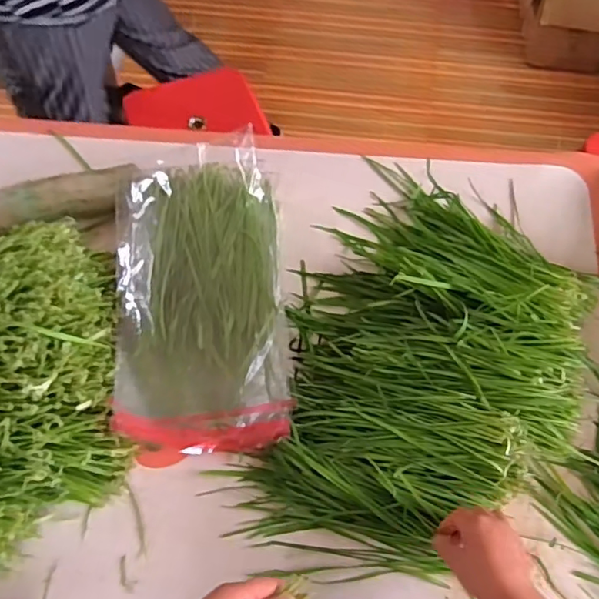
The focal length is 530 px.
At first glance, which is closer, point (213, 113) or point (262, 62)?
point (213, 113)

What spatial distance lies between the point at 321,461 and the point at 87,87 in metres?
0.97

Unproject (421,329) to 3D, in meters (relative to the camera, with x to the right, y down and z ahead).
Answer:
(0.152, 0.039, 0.636)

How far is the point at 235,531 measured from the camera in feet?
1.94

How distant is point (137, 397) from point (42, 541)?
0.19 metres

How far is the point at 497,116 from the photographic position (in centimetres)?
180.8

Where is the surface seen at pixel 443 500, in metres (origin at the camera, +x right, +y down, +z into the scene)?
(0.156, 0.219, 0.534)

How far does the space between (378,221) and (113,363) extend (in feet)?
1.31

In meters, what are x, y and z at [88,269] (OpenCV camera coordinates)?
(-0.249, -0.027, 0.730)

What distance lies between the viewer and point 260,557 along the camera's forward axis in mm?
572

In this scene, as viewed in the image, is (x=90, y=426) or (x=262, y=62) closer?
(x=90, y=426)

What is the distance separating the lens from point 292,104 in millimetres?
2020

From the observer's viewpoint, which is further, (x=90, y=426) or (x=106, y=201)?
(x=106, y=201)

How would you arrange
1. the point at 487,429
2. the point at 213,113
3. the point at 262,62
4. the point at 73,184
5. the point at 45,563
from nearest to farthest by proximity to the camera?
the point at 487,429 < the point at 45,563 < the point at 73,184 < the point at 213,113 < the point at 262,62

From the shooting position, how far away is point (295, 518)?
22.95 inches

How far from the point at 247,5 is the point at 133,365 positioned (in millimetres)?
1897

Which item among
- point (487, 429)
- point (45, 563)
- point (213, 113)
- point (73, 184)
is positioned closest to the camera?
point (487, 429)

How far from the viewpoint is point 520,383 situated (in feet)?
1.84

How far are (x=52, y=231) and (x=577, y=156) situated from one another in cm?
75.5

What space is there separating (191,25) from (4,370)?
1824 mm

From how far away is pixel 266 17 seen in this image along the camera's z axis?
7.166 feet

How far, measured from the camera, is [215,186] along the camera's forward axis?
761 mm

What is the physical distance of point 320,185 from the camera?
33.09 inches
